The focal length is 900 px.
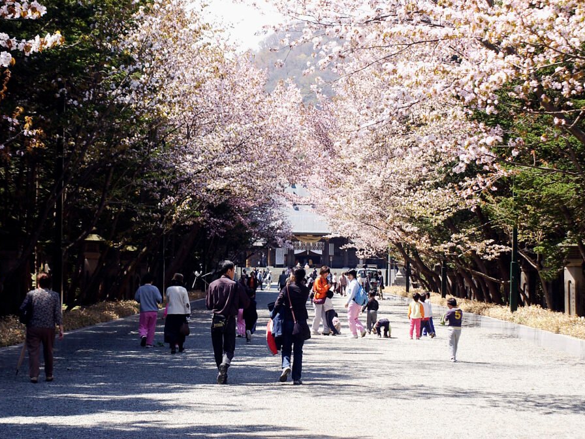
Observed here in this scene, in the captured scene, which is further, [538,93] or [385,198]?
[385,198]

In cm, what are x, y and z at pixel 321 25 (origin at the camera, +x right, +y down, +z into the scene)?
(47, -311, 1448)

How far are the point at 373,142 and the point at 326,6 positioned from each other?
20.9 metres

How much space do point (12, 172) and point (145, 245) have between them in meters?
8.69

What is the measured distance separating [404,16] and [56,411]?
7.74 m

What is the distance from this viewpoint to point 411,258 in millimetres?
47274

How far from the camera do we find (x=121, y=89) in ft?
68.7

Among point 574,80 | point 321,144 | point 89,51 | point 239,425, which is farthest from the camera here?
point 321,144

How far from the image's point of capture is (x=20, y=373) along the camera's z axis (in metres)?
14.2

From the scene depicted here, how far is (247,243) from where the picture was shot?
68508 mm

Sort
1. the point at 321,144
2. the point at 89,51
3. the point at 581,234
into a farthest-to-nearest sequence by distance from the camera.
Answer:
1. the point at 321,144
2. the point at 581,234
3. the point at 89,51

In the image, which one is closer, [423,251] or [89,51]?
[89,51]

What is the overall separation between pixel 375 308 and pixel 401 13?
1332 cm

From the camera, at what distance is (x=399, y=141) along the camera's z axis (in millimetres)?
32594

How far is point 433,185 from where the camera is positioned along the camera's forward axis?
3282 cm

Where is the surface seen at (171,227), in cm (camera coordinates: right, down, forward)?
(-449, 30, 3352)

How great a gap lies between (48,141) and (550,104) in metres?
13.4

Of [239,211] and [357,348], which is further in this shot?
[239,211]

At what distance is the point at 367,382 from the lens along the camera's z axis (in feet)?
43.6

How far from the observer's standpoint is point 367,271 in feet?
233

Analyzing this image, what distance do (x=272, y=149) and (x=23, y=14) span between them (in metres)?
27.0

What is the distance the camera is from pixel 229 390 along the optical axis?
1220cm

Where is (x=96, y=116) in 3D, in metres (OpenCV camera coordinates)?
(-4.49, -2.35, 20.71)
